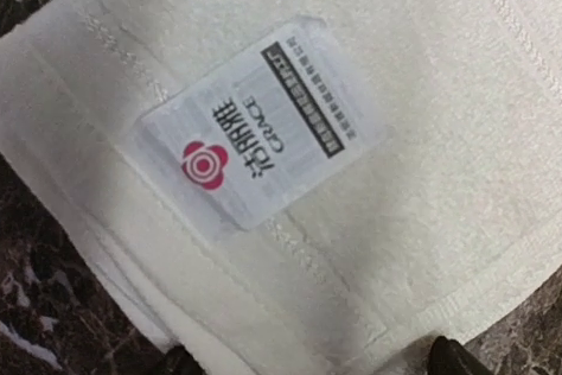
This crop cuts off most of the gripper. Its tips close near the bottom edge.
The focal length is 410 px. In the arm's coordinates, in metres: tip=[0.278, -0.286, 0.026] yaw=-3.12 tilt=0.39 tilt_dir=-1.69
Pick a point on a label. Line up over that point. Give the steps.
Label: pixel (278, 119)
Spot straight below the gripper: (314, 353)
Error right in the picture ≈ -0.008 m
Error up in the picture ≈ 0.061 m
Picture right, in the arm's axes = (cos(yaw), sin(yaw)) = (cos(-3.12), sin(-3.12)) = (-1.000, -0.022)
Picture up, in the arm's axes = (-sin(yaw), cos(yaw)) = (0.022, -1.000)
Move = error right · picture right + error up · picture up = -0.008 · (-1.000, -0.022) + 0.061 · (0.022, -1.000) = (0.009, -0.061) m
New position = tip + move = (0.278, -0.286) + (0.009, -0.061) = (0.287, -0.347) m
Distance to move = √(0.009² + (-0.061)²) = 0.062 m
Lined up to begin with (within 0.02 m)? 0.062 ≥ 0.02, so no
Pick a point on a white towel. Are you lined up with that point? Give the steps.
White towel: pixel (486, 18)
Spot straight below the gripper: (314, 353)
Error right in the picture ≈ 0.047 m
Error up in the picture ≈ 0.087 m
Picture right, in the arm's axes = (cos(yaw), sin(yaw)) = (cos(-3.12), sin(-3.12)) = (-1.000, -0.022)
Picture up, in the arm's axes = (-sin(yaw), cos(yaw)) = (0.022, -1.000)
Move = error right · picture right + error up · picture up = 0.047 · (-1.000, -0.022) + 0.087 · (0.022, -1.000) = (-0.045, -0.088) m
New position = tip + move = (0.278, -0.286) + (-0.045, -0.088) = (0.233, -0.374) m
Distance to move = √((-0.045)² + (-0.088)²) = 0.099 m
Lined up (within 0.02 m)? 0.099 ≥ 0.02, so no
